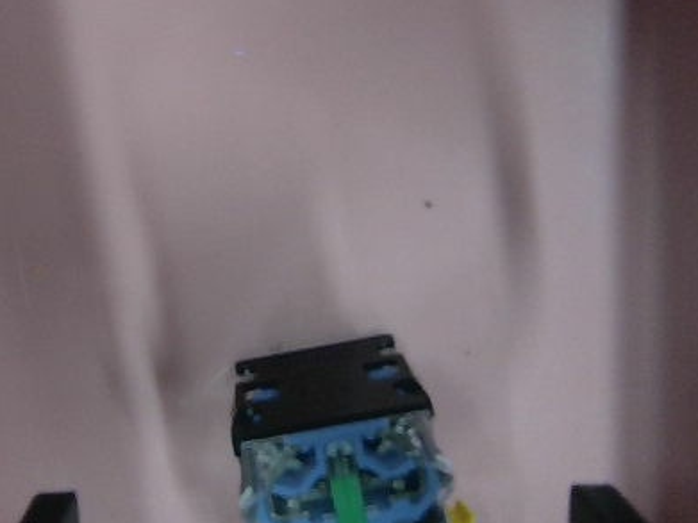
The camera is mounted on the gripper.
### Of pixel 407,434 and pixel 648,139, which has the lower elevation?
Pixel 648,139.

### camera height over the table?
~14.8 cm.

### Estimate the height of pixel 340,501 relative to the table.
~2.8 cm.

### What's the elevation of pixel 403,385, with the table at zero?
~1.6 cm.

